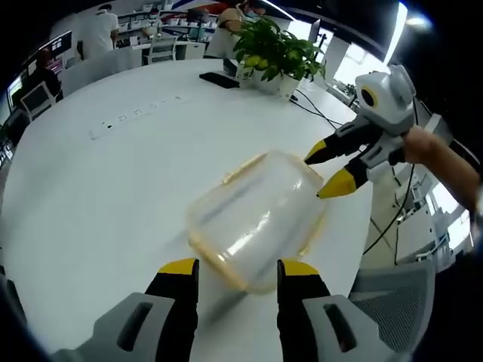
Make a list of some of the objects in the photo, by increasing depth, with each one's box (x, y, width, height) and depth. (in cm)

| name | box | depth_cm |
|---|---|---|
| black rectangular device | [199, 72, 40, 17] | 51.8 |
| green potted plant | [345, 84, 11, 13] | 239.2 |

